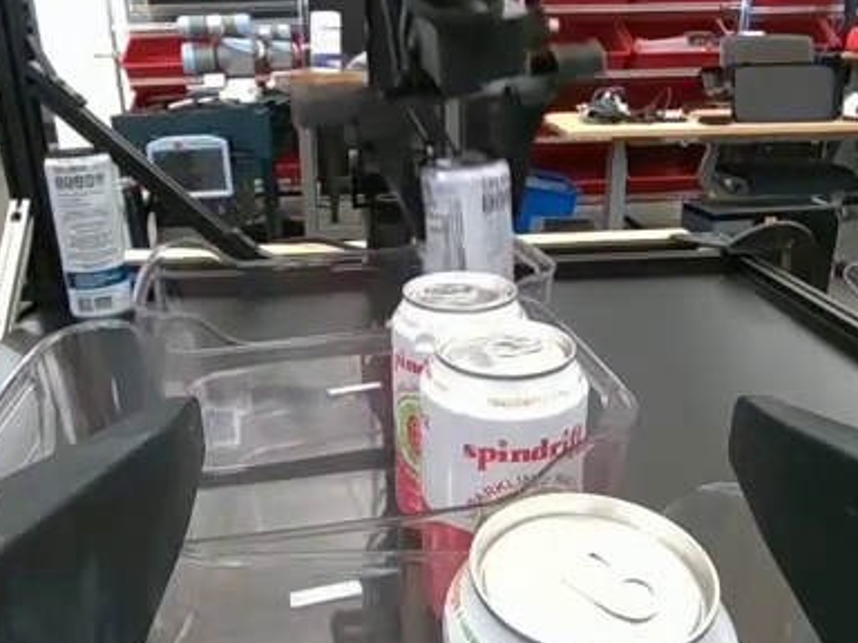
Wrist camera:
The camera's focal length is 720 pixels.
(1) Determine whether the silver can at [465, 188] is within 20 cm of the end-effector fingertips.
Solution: no
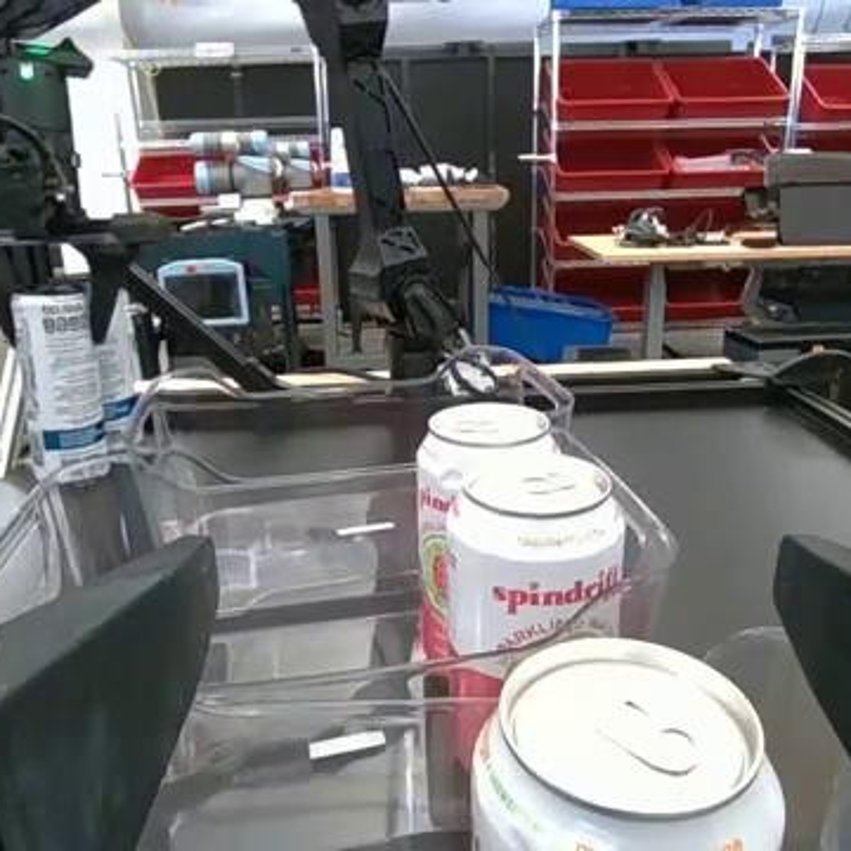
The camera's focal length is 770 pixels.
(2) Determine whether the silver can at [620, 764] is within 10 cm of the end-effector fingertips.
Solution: yes
